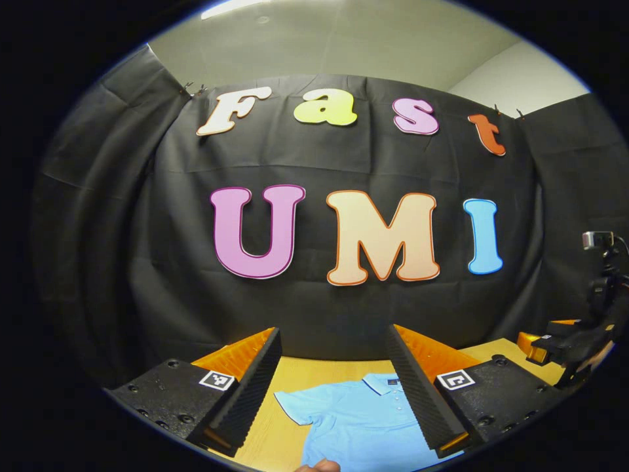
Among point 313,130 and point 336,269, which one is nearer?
point 336,269

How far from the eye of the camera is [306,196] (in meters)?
0.602

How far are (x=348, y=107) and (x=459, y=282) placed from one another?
82.0cm

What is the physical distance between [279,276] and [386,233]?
0.335m

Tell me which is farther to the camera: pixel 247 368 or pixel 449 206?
pixel 449 206

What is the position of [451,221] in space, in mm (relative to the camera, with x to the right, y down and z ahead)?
(414, -53, 536)

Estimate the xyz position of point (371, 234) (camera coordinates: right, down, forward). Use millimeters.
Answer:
(156, -5, 561)

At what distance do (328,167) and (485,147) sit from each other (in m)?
0.657

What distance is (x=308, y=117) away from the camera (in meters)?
0.679

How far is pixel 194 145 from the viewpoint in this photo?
68.9 centimetres

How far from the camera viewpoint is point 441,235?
1.757 ft

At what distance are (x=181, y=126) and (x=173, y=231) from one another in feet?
1.933

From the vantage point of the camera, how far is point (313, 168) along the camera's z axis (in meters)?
0.621

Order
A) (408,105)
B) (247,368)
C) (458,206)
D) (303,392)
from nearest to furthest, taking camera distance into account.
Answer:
1. (247,368)
2. (303,392)
3. (458,206)
4. (408,105)

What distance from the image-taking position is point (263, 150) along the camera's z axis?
2.148 ft

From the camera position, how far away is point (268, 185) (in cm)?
61.9

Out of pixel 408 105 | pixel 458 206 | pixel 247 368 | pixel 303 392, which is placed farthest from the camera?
pixel 408 105

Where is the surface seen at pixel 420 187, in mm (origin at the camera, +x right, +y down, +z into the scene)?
(325, -173, 575)

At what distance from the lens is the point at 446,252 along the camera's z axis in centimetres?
52.6

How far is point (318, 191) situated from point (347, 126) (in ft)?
1.048

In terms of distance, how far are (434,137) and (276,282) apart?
2.604 ft

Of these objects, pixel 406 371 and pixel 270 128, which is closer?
pixel 406 371

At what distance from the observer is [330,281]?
22.15 inches
